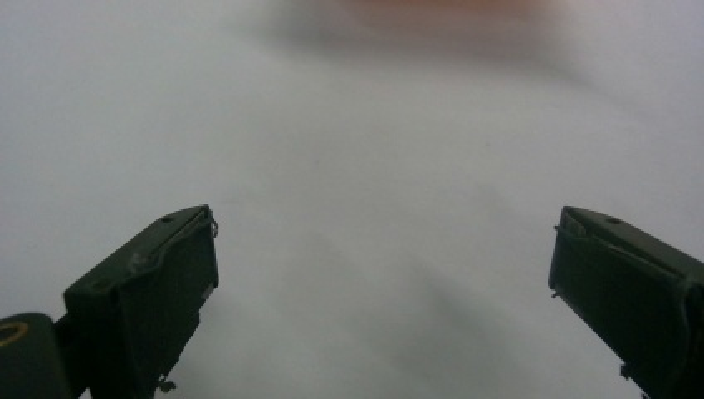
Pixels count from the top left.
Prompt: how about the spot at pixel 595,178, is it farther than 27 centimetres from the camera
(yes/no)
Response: no

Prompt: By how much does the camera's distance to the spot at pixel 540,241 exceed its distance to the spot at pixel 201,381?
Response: The front-to-back separation from the spot at pixel 201,381 back to the spot at pixel 540,241 is 3.2 centimetres.

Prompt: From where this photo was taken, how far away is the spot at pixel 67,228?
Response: The estimated depth of the spot at pixel 67,228 from the camera is 12.6 centimetres.

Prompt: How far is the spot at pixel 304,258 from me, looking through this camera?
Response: Relative to the camera, the spot at pixel 304,258 sits at a depth of 13.0 centimetres.

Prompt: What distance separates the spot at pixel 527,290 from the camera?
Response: The spot at pixel 527,290 sits 13.5 centimetres from the camera.

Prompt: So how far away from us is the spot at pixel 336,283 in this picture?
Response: The distance from the camera to the spot at pixel 336,283 is 12.8 centimetres.

